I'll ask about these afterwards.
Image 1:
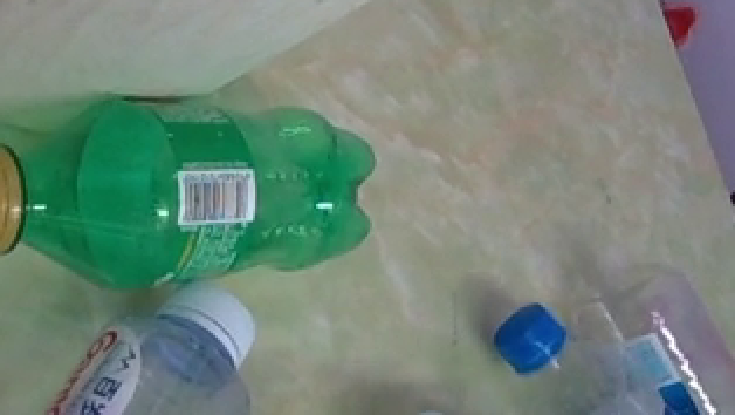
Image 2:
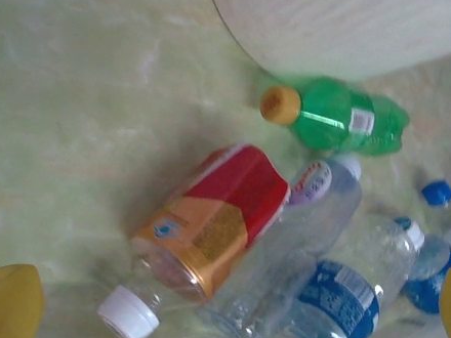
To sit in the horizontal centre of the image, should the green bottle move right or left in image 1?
right
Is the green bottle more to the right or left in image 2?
right
